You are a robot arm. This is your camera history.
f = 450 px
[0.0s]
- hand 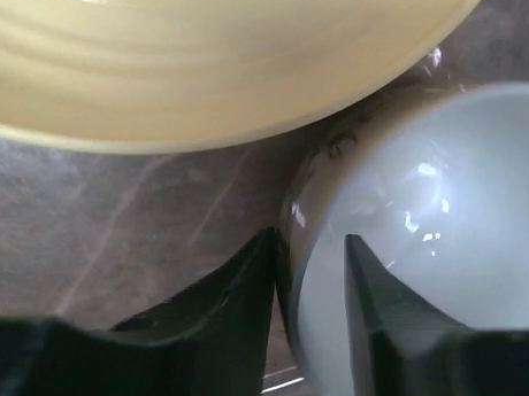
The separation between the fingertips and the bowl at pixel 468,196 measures 3 in.
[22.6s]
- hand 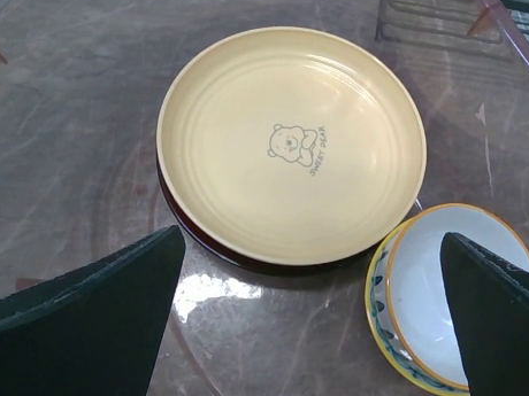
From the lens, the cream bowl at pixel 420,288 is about 11 in away.
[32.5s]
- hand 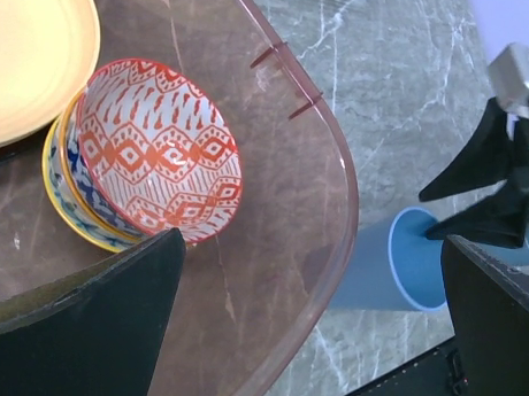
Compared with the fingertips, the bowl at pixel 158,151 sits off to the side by 5 in to the left.
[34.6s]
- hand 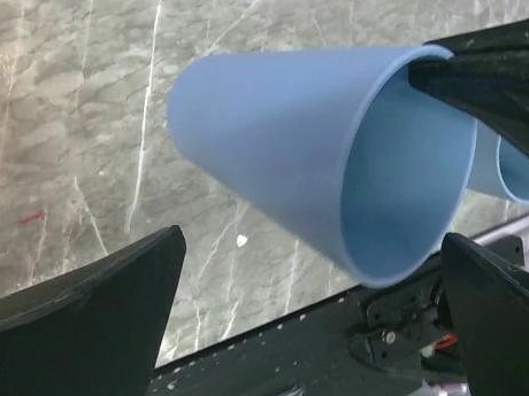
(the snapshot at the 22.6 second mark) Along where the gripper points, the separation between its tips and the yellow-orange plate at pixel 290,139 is 7 in.
